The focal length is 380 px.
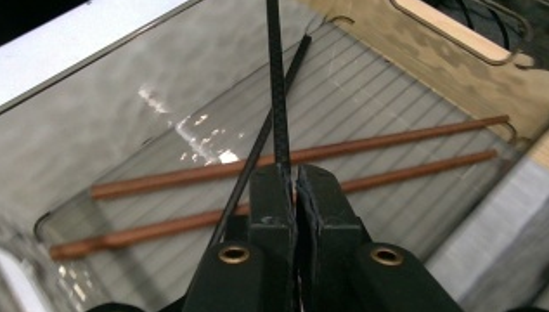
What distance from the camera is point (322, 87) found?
0.252 metres

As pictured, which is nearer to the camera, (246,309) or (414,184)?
(246,309)

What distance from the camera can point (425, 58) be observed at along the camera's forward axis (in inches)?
10.03

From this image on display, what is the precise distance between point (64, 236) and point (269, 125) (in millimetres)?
132

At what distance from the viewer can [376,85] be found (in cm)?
25.4

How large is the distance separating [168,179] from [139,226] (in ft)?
0.100

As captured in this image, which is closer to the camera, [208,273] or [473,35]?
[208,273]

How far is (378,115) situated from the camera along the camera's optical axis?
0.241m

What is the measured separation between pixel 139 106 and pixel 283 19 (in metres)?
0.110

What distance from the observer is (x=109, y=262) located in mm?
190

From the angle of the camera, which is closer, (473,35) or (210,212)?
(210,212)

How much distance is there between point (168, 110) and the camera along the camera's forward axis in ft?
0.729

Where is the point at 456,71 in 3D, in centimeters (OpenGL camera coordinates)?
(11.4, 5.3, -24.5)

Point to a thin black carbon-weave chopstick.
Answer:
(274, 80)

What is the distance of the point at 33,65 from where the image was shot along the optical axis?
0.264m

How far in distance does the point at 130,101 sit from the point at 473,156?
0.644 ft

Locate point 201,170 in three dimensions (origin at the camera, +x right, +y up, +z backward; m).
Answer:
(-0.041, -0.008, -0.210)

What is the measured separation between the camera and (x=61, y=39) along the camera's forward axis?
0.277 m
